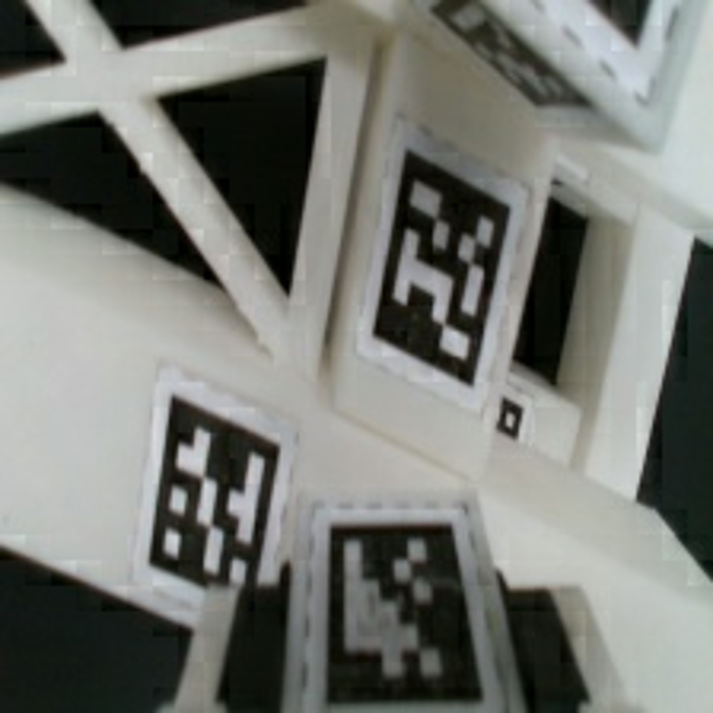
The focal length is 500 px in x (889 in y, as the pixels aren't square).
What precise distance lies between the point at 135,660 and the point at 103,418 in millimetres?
142

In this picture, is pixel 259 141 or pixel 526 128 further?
pixel 259 141

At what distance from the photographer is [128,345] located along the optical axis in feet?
0.30

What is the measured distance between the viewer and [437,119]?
0.292 feet

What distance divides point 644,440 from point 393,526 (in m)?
0.14

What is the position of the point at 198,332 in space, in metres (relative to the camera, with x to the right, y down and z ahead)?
(-0.031, -0.002, 0.097)

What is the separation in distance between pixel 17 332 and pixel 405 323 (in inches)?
2.74

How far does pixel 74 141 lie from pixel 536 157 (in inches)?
6.44

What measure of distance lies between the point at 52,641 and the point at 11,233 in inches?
6.05

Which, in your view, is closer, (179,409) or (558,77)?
(558,77)

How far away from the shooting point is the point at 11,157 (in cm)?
17.9

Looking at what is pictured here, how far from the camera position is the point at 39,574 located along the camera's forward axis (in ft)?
0.67

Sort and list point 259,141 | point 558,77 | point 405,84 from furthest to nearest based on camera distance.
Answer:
point 259,141
point 405,84
point 558,77

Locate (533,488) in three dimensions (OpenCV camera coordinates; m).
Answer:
(0.038, 0.017, 0.112)

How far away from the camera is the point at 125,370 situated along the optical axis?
92 mm

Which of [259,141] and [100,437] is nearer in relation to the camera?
[100,437]

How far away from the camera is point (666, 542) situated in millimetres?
120

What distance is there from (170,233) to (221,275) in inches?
3.88

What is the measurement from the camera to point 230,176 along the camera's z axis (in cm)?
18.3

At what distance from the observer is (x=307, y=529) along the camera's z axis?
3.06 inches

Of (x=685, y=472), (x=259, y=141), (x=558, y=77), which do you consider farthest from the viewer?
(x=685, y=472)

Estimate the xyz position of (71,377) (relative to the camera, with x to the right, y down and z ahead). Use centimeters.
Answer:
(-5.2, 0.3, 9.1)

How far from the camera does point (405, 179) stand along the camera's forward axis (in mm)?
90
